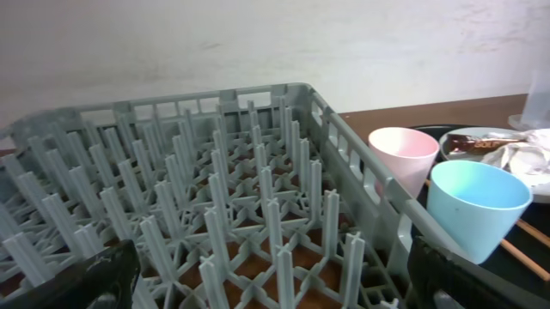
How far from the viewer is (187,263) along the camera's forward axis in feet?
0.935

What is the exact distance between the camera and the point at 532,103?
0.500 m

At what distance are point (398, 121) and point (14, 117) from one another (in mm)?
788

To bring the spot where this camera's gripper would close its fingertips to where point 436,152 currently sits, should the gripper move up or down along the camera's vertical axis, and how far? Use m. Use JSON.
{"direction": "up", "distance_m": 0.037}

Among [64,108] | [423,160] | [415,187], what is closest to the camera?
[423,160]

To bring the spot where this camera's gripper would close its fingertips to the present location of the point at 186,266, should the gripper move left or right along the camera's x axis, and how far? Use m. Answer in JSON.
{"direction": "left", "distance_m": 0.090}

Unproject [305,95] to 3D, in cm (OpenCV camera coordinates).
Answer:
(5.5, -11.0, 51.7)

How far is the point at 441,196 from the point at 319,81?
406 millimetres

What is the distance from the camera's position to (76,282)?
67mm

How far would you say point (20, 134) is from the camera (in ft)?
1.434

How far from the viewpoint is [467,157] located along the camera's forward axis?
41.1 centimetres

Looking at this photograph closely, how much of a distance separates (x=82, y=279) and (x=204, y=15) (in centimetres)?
54.3

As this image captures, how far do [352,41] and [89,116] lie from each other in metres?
0.528

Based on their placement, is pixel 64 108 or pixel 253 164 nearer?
pixel 253 164

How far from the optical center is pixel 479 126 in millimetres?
526

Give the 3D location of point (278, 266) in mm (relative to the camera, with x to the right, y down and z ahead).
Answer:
(2, 84, 211)

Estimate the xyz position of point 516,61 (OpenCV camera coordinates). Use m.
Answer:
(0.558, -0.217, 0.638)

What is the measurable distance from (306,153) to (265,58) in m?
0.301

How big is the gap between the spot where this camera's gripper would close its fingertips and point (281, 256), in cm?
11.9

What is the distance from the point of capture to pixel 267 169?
0.357 metres

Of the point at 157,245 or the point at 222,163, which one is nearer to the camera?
the point at 157,245

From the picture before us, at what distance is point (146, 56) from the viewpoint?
0.538 metres

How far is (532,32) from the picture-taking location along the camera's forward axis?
61.0 centimetres

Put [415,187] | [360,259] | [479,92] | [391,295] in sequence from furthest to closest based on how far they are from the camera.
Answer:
[479,92] > [415,187] > [391,295] > [360,259]

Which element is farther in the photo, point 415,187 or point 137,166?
point 137,166

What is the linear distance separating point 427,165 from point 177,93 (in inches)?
18.97

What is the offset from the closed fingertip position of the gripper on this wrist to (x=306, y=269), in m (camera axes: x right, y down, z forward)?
(0.032, 0.081, 0.185)
